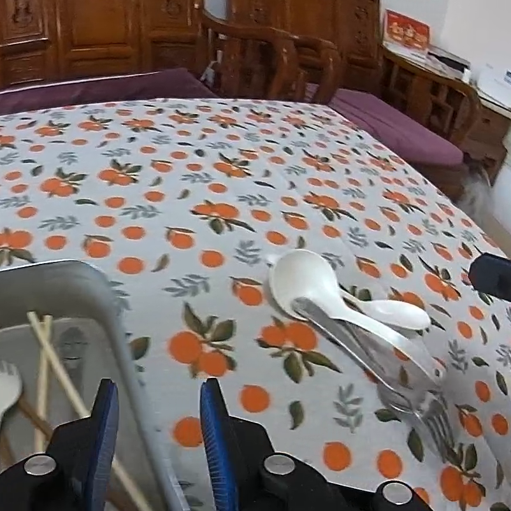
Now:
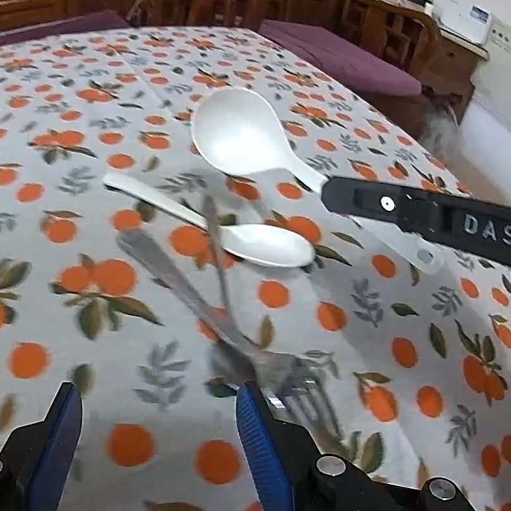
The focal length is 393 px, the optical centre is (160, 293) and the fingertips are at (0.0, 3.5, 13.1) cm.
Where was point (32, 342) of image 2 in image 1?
[254, 385]
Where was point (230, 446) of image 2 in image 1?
[395, 454]
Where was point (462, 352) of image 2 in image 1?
out of view
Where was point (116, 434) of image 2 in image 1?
[327, 449]
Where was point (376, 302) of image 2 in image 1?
[462, 356]
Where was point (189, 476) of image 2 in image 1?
[374, 474]
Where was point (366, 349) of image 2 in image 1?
[460, 389]
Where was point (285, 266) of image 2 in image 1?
[412, 330]
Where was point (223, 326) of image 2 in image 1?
[379, 373]
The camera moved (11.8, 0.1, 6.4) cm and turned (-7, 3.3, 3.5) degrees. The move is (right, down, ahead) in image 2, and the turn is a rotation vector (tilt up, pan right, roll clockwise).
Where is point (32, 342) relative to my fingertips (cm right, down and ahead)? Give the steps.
In image 1: (254, 385)
Lens distortion: small
With the camera's turn undone = (254, 385) rotated by (7, -3.3, -3.5) degrees = (233, 330)
Disparity in x = 233 - 32 = 201 px
Pixels from centre = 233 - 160 = 73 px
Depth = (focal length * move right - pixels from centre * move ahead) / disparity = (393 * 11.8 - 73 * 6.4) / 201 = (4637.4 - 467.2) / 201 = 4170.2 / 201 = 20.7 cm
Right of the camera: about -7.1 cm
Down from the camera: about 2.7 cm
From the fingertips = (right, down, depth) - fingertips = (-7.1, 2.7, 20.7) - (0.0, 3.5, 13.1) = (-7.1, -0.8, 7.6) cm
Between the fingers? no
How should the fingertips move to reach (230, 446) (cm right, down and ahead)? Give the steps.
In image 1: (395, 454)
Lens distortion: too large to triangulate
Depth by eye: about 17.0 cm
Right of the camera: about 3.2 cm
Down from the camera: about 7.1 cm
From the fingertips = (right, down, depth) - fingertips = (3.2, 7.1, 17.0) - (0.0, 3.5, 13.1) = (3.2, 3.6, 3.9) cm
Between the fingers? no
